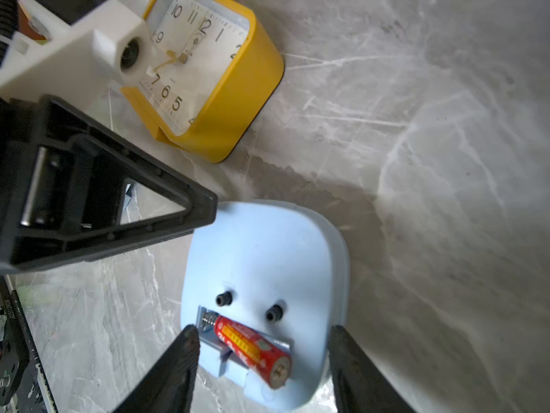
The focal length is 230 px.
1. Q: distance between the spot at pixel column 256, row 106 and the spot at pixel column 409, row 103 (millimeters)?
The straight-line distance between the spot at pixel column 256, row 106 and the spot at pixel column 409, row 103 is 100 mm.
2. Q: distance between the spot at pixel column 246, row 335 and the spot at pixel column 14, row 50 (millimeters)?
The straight-line distance between the spot at pixel column 246, row 335 and the spot at pixel column 14, row 50 is 181 mm.
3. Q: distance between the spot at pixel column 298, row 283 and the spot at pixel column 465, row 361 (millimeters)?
The straight-line distance between the spot at pixel column 298, row 283 and the spot at pixel column 465, row 361 is 82 mm.
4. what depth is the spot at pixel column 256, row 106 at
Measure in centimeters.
The spot at pixel column 256, row 106 lies at roughly 17.7 cm from the camera.
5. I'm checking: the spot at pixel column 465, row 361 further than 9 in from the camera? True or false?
false
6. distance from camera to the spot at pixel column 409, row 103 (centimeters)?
Relative to the camera, the spot at pixel column 409, row 103 sits at a depth of 13.7 cm.
